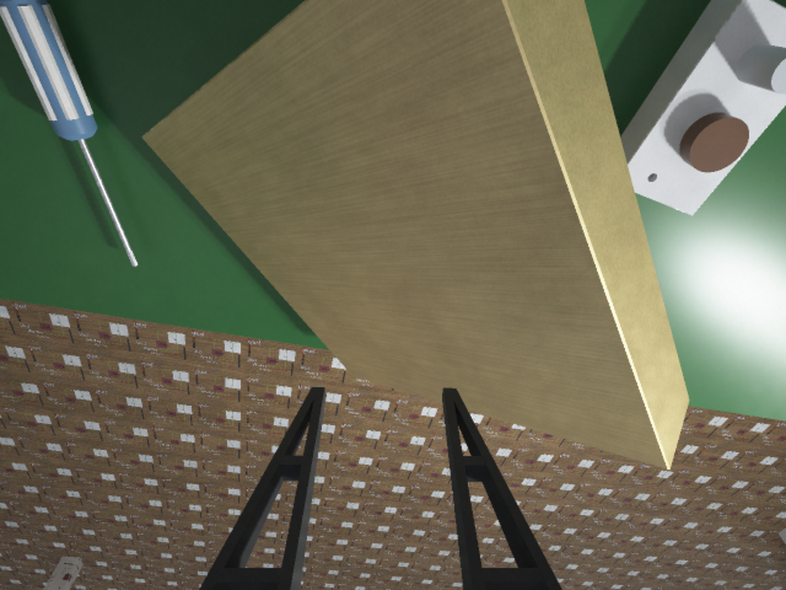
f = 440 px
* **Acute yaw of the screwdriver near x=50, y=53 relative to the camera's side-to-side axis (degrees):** 89
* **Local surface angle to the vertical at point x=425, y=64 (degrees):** 52
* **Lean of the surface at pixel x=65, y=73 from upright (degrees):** 22
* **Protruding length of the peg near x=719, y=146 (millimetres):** 9
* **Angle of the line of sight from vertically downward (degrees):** 36
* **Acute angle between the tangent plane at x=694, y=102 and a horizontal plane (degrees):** 0
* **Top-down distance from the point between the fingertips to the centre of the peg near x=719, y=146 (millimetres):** 156
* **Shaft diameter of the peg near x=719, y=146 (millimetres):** 24
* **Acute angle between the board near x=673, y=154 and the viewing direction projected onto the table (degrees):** 20
